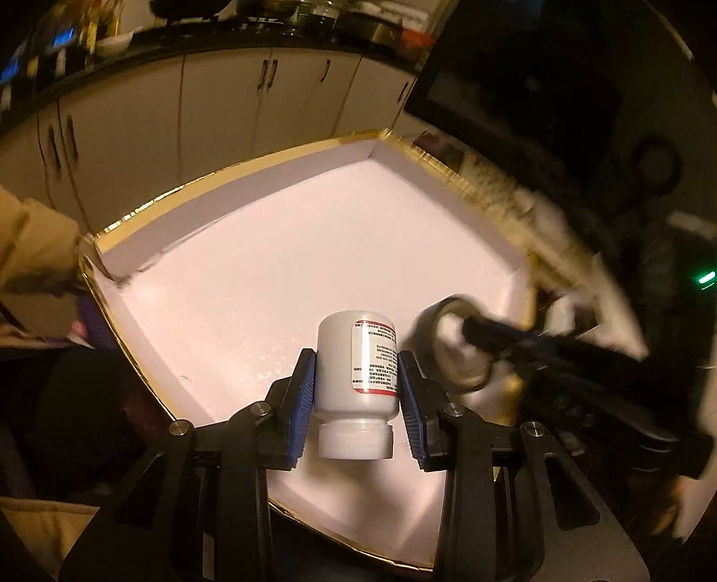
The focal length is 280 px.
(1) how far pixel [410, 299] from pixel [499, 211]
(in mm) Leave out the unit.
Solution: 207
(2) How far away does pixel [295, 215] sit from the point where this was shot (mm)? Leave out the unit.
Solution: 209
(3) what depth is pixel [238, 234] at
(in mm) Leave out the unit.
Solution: 178
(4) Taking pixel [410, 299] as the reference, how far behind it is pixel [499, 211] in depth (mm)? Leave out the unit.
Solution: 103
